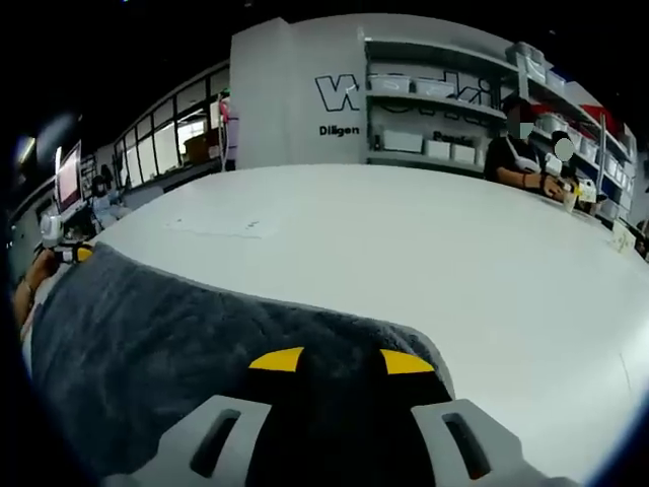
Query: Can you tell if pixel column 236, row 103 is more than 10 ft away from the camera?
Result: No.
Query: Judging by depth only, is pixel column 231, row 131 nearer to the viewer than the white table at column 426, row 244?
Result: No.
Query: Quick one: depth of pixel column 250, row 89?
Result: 6 ft.
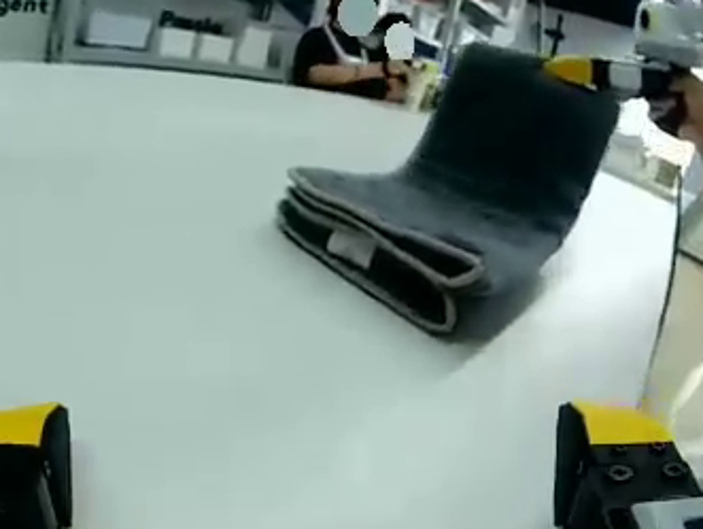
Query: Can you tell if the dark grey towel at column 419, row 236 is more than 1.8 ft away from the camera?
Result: No.
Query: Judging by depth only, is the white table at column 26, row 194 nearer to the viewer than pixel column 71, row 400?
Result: No.
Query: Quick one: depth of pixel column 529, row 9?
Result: 16 ft.
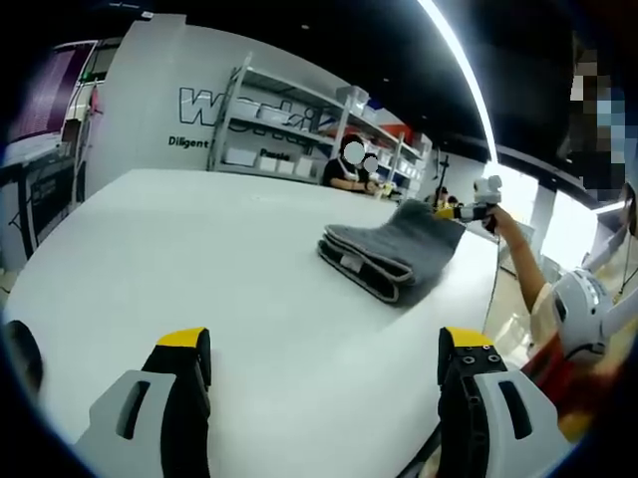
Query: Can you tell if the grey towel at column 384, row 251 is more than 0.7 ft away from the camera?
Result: Yes.
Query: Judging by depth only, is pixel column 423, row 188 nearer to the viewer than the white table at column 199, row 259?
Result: No.
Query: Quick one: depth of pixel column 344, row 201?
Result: 3 ft.
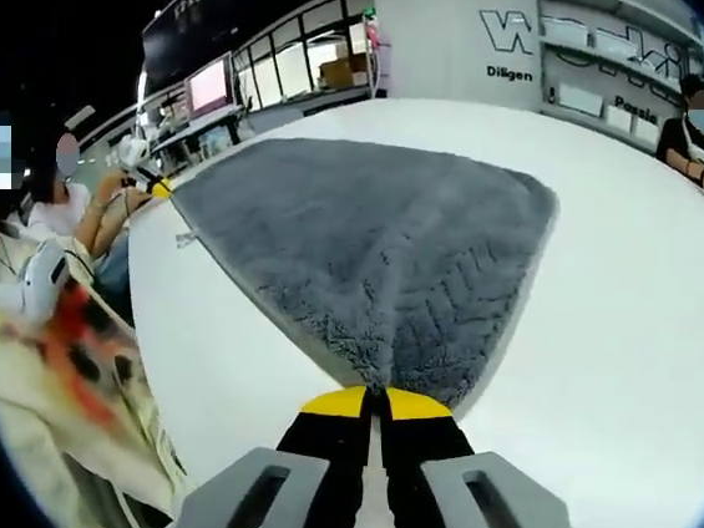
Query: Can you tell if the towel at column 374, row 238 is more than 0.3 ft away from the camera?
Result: Yes.
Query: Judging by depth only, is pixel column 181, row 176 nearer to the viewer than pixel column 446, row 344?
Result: No.
